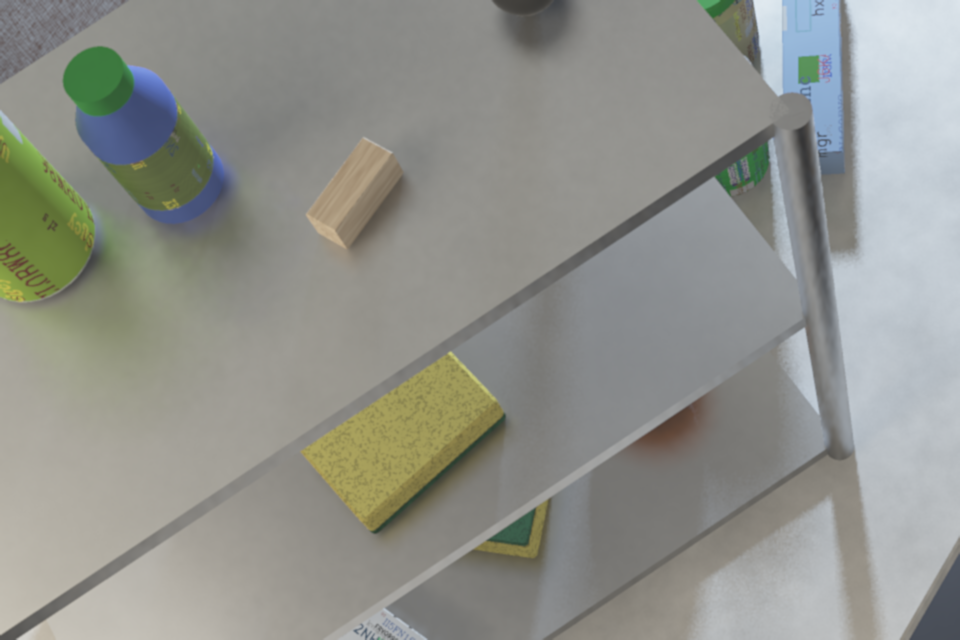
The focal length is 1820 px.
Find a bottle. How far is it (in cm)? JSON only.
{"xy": [142, 136], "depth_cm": 85.5}
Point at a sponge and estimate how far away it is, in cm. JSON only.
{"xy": [405, 441], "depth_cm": 108.0}
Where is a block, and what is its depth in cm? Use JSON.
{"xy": [355, 193], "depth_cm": 88.4}
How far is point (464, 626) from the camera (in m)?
1.302
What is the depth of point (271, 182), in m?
0.922
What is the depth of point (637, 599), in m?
1.295
